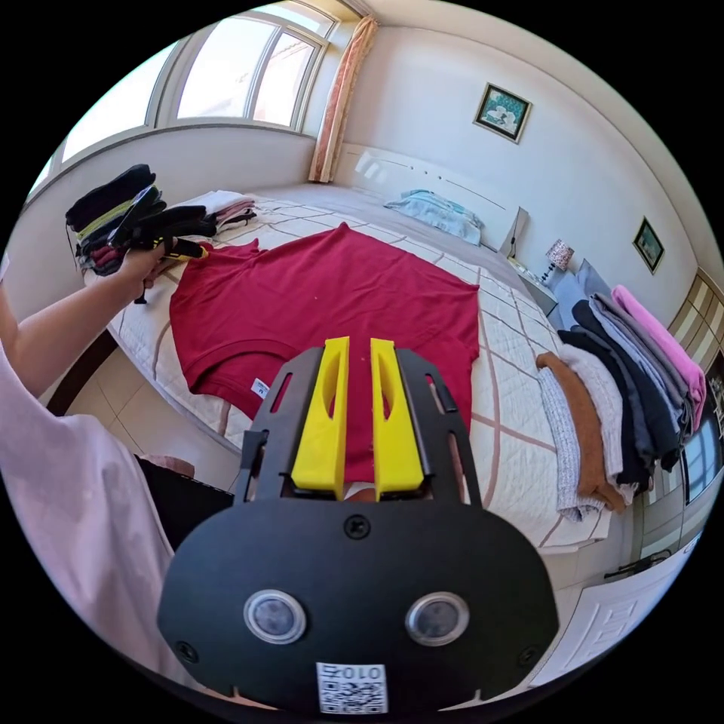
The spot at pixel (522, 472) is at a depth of 267mm.
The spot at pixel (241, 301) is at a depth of 342mm.
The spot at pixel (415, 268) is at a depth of 627mm.
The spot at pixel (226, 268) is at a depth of 395mm.
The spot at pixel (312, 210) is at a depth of 877mm.
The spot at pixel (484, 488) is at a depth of 249mm.
